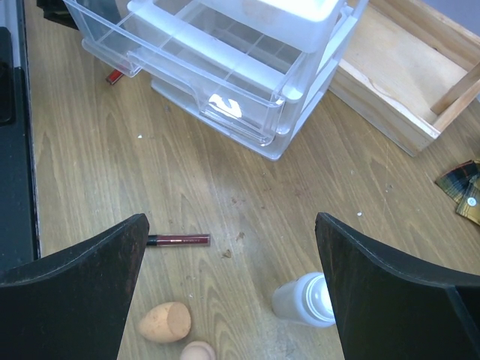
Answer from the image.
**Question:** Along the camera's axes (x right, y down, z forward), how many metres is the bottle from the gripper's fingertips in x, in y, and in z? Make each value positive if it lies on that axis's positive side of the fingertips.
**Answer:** 0.053, 0.075, 0.082

